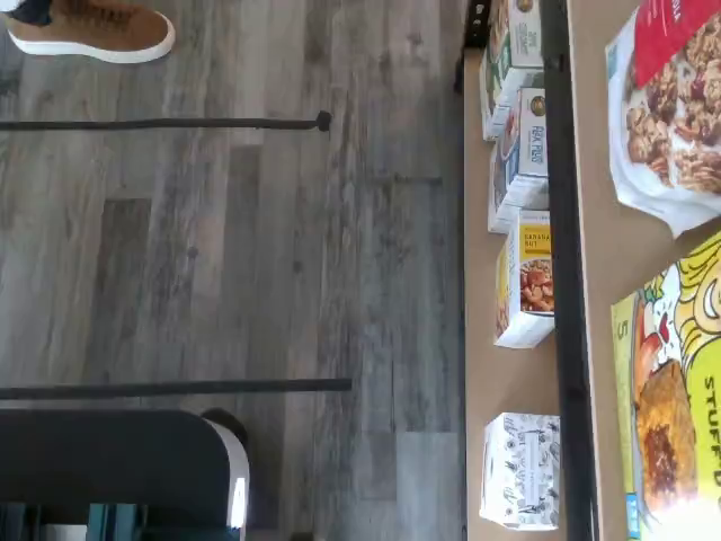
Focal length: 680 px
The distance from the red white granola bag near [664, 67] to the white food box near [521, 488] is 0.561 m.
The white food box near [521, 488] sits 0.764 m from the camera.
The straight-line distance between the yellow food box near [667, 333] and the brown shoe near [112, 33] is 1.247 m.
